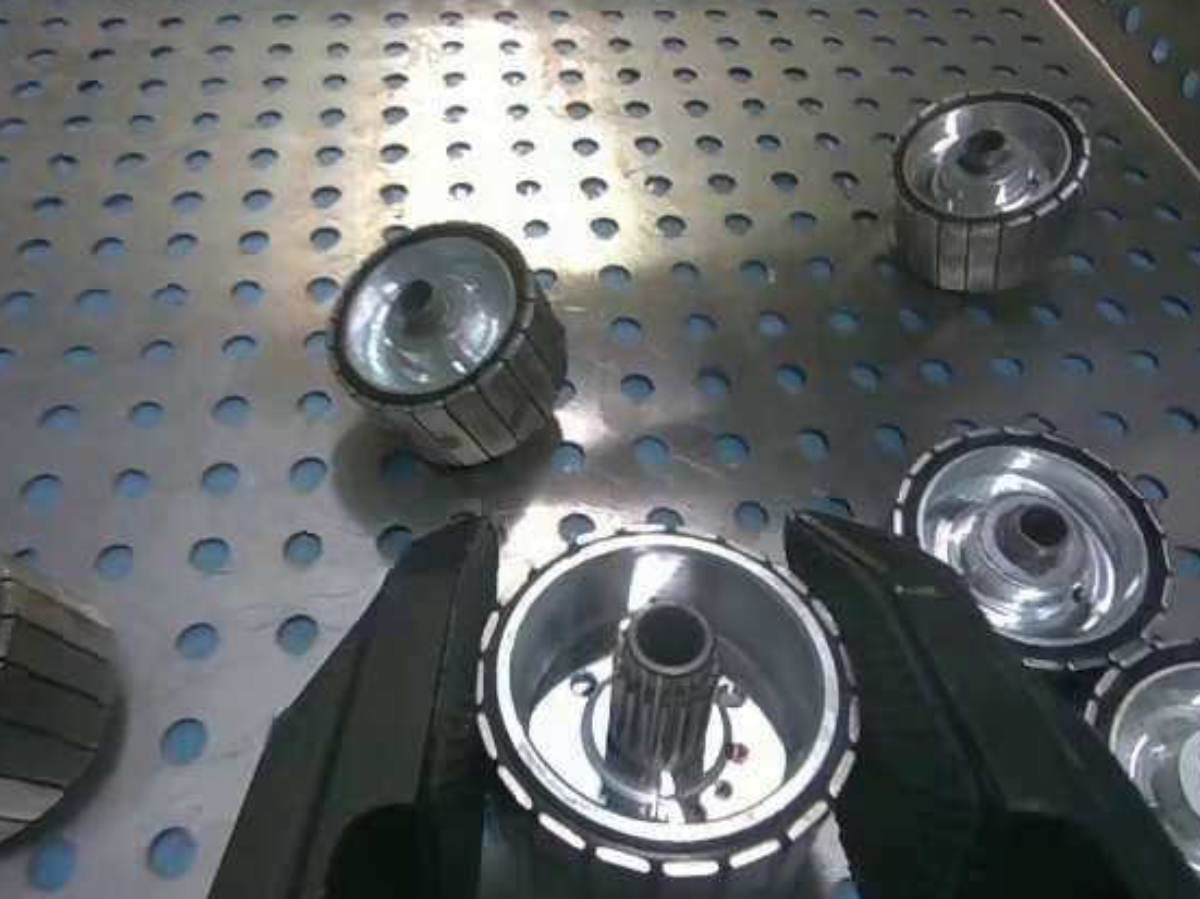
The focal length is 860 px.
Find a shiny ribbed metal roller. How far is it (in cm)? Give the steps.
Pixel: (667, 706)
Endpoints: (495, 767), (853, 690)
Span in the image = sqrt((853 - 495)^2 + (767 - 690)^2) = 366 px
Real span: about 3.5 cm
Depth = focal length * real span / span in the image = 860 * 3.5 / 366 = 8.2 cm
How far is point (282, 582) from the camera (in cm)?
13.8
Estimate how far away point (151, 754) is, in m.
0.121
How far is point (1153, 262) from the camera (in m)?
0.189
